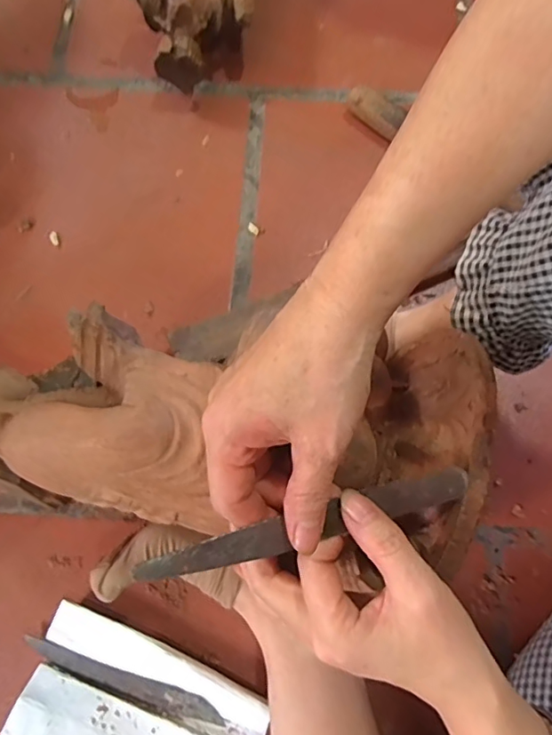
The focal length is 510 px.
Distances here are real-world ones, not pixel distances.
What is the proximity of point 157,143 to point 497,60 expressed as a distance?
0.516 metres

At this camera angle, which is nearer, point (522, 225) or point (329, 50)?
point (522, 225)

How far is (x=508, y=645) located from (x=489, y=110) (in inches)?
17.77

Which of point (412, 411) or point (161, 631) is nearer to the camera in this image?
point (412, 411)

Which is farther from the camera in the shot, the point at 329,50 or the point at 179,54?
the point at 329,50

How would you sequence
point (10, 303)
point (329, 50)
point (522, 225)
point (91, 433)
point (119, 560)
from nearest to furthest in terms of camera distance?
point (91, 433) < point (522, 225) < point (119, 560) < point (10, 303) < point (329, 50)

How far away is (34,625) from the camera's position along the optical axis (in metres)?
0.468

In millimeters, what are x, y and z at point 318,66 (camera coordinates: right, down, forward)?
(56, -388, 669)

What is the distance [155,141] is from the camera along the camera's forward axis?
0.619m

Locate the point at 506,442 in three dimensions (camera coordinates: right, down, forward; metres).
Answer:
(0.231, 0.075, 0.497)

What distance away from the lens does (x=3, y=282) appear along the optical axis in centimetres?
57.0

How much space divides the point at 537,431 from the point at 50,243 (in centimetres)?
55.9

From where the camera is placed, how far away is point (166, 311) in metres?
0.556

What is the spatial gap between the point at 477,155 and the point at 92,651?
483 mm

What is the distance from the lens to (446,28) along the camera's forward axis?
661 mm

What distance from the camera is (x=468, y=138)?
188 mm

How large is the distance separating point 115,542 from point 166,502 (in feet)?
0.707

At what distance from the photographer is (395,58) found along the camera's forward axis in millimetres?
662

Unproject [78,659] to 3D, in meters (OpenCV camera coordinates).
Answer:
(-0.175, 0.259, 0.448)

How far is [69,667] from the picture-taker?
449mm

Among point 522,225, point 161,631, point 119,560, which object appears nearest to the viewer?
point 522,225

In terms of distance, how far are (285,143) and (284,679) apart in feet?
1.852

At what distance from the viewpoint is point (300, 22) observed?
0.675 meters
